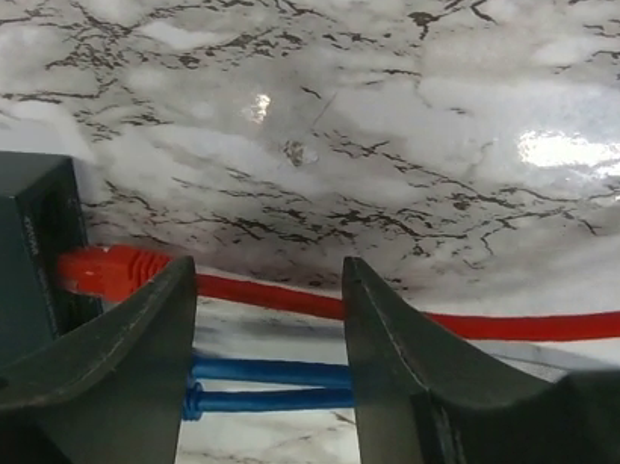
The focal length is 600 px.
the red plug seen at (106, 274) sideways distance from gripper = left: 42 millimeters
